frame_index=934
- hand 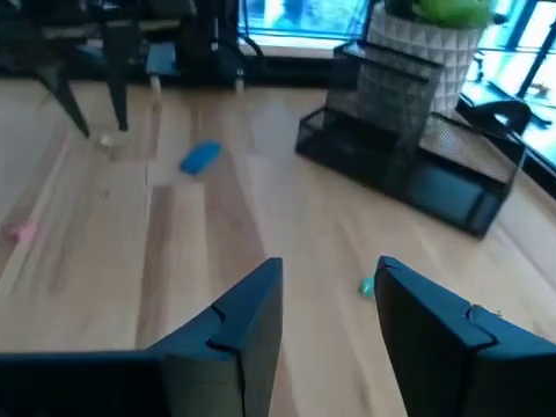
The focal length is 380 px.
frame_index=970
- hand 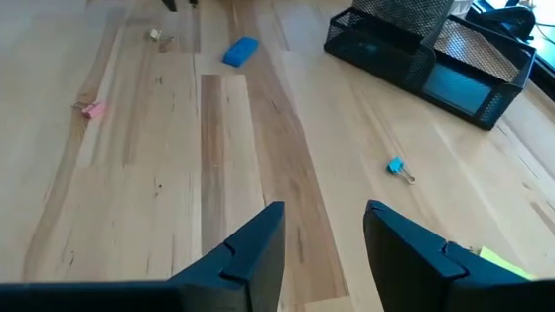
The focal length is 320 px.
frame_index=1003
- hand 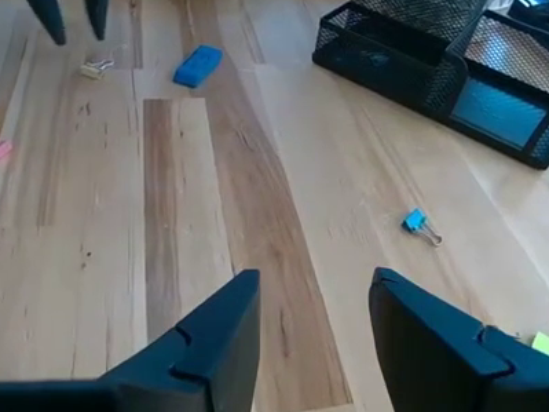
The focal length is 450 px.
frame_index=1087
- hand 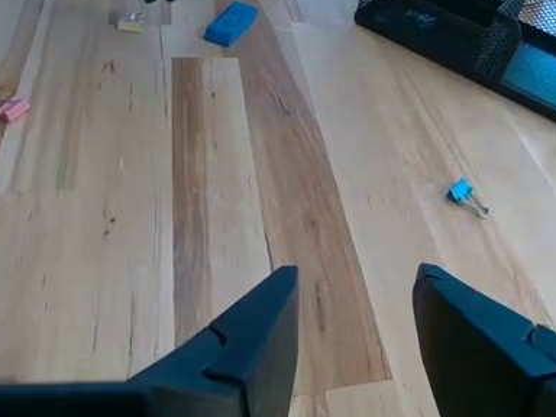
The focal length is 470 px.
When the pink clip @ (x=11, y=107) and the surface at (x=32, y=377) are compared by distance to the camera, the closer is the surface at (x=32, y=377).
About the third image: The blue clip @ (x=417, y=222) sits 26.9 cm from the camera.
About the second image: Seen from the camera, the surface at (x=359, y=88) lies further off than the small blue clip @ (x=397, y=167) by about 7.6 cm.
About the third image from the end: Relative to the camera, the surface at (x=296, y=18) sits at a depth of 43.0 cm.
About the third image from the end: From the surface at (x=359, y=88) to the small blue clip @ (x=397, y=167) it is 11.2 cm.
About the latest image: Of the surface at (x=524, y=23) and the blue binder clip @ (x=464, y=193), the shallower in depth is the blue binder clip @ (x=464, y=193).
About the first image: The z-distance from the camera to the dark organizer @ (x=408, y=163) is 39.1 cm.
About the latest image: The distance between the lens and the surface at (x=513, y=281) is 22.9 cm.
